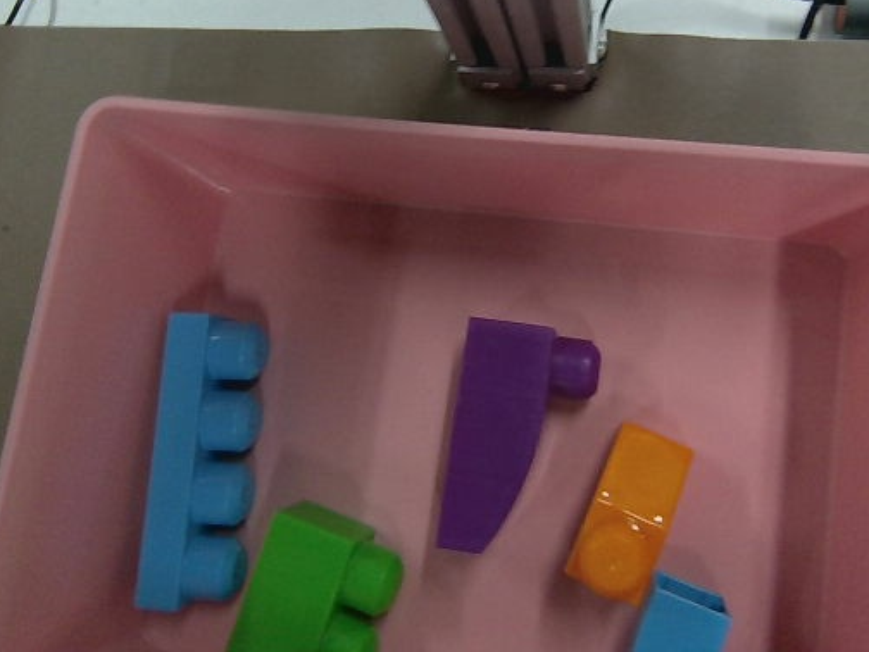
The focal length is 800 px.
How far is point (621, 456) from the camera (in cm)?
32.9
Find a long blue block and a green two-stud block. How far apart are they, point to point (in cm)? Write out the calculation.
Long blue block: pixel (207, 414), depth ≈ 35.7 cm
Green two-stud block: pixel (323, 578), depth ≈ 33.3 cm
Offset in the image plane ≈ 8.5 cm
Depth offset = 35.7 - 33.3 = 2.4 cm
Straight-line distance = √(offset in the image plane² + depth offset²) = √(8.5² + 2.4²) = 8.8 cm
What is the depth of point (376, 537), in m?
0.36
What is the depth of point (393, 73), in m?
0.41
